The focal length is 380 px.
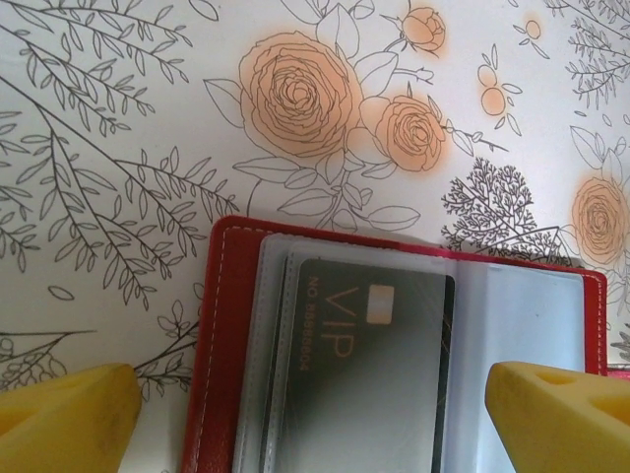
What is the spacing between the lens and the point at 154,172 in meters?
0.100

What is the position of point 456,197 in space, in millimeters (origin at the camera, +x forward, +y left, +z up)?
(139, -50, 14)

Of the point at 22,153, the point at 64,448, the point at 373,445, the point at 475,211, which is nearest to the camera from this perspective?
the point at 64,448

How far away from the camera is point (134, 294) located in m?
0.097

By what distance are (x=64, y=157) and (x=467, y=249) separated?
12.8 centimetres

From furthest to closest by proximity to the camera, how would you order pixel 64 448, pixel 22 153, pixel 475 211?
1. pixel 475 211
2. pixel 22 153
3. pixel 64 448

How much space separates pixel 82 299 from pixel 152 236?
0.022 metres

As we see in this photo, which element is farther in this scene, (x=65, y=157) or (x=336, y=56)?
(x=336, y=56)

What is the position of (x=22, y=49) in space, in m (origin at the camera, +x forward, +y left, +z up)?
(0.090, 0.070, 0.044)

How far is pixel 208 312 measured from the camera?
3.90 inches

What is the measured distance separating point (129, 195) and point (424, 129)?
0.321 feet

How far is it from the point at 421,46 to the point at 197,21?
0.078 metres

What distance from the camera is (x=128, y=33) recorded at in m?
0.099

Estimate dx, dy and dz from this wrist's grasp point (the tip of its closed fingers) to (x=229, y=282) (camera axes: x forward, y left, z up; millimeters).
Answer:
(7, 25, 22)

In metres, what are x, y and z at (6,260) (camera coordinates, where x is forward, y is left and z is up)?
(0.087, 0.072, -0.005)

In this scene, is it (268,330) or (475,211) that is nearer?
(268,330)

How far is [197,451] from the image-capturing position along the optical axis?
96 mm

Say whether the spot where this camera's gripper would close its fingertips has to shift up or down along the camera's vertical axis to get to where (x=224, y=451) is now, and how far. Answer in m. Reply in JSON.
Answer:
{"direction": "down", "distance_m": 0.021}

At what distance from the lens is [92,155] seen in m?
0.095

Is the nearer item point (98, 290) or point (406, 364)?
point (98, 290)

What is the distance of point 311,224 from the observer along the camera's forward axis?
0.117 meters

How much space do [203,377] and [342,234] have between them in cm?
5.7

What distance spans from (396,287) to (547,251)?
8.0 cm

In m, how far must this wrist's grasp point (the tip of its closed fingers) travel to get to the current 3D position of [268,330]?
0.020

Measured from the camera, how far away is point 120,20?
9.9cm

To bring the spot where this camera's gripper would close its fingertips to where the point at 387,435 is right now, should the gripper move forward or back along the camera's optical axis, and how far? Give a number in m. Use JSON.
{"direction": "forward", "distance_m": 0.025}

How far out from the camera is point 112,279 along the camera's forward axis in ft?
0.313
